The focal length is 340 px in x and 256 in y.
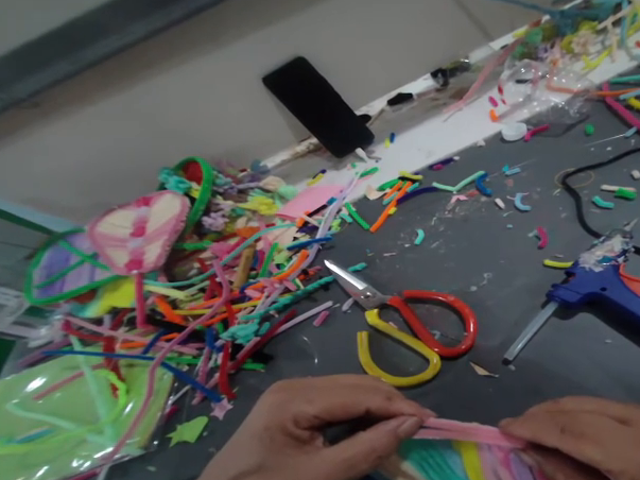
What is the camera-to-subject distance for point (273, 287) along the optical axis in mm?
426

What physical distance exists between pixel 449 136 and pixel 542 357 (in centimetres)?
44.7

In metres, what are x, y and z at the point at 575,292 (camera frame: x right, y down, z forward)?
(0.185, 0.048, 0.205)

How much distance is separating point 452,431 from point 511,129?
477 mm

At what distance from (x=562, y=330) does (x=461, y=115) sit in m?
0.484

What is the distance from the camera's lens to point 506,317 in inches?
9.71

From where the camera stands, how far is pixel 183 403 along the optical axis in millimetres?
392

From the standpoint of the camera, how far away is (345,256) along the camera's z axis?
434mm

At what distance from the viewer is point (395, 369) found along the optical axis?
0.890 ft

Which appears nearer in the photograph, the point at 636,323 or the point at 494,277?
the point at 636,323

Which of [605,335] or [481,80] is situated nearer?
[605,335]

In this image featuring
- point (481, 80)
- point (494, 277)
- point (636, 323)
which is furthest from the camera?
point (481, 80)

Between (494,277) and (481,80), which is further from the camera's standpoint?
(481,80)

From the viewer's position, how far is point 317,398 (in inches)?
6.56

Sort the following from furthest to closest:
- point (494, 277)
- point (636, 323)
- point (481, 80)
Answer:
point (481, 80), point (494, 277), point (636, 323)

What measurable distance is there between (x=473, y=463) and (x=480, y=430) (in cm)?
3.2

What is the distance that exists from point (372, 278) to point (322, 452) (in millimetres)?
245

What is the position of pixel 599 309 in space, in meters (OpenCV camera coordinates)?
(0.207, 0.065, 0.199)

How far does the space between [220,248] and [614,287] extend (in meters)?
0.493

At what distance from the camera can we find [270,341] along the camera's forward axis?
0.394 metres

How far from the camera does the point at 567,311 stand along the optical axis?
0.713ft

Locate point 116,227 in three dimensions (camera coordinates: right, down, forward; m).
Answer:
(-0.257, -0.011, 0.620)

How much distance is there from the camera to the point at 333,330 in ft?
1.171
